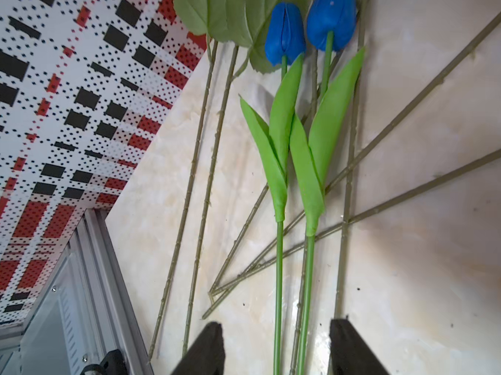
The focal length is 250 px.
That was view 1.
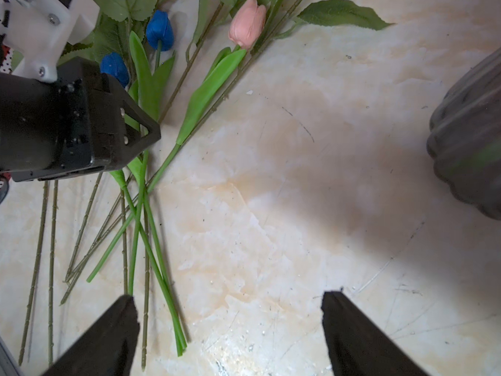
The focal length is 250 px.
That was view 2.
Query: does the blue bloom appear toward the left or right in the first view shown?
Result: right
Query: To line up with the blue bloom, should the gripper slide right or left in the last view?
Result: left
